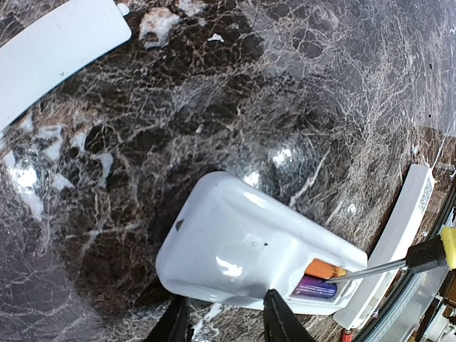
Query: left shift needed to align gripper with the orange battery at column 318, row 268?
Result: No
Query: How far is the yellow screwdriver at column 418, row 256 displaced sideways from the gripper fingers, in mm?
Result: Right by 89mm
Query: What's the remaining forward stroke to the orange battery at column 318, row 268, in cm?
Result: 1.2cm
